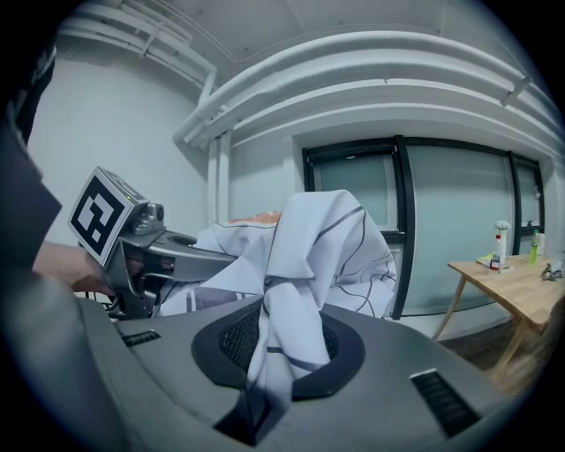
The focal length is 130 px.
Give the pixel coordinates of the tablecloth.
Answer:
(282, 326)

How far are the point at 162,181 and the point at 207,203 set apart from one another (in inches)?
21.73

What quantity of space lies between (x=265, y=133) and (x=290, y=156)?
1.277 feet

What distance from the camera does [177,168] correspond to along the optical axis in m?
1.123

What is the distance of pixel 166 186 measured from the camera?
104.8cm

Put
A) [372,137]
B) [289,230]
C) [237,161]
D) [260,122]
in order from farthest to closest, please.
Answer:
[237,161] > [260,122] > [372,137] > [289,230]

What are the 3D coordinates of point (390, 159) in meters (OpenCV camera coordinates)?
(0.964, -0.592, 0.913)

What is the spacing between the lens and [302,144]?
1117 mm

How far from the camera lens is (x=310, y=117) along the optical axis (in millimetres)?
900

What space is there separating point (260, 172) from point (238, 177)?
27.8 centimetres

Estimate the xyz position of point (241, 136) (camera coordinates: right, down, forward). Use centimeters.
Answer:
(-43.0, -95.9, 123.5)

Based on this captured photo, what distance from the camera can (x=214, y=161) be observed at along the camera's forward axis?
114.9cm

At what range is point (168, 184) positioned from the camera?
106.2 centimetres

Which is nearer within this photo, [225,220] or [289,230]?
[289,230]

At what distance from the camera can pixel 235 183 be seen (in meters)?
1.300

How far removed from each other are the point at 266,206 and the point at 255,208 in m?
0.118

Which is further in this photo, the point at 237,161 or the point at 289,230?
the point at 237,161

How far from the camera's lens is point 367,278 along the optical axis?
4.90 inches
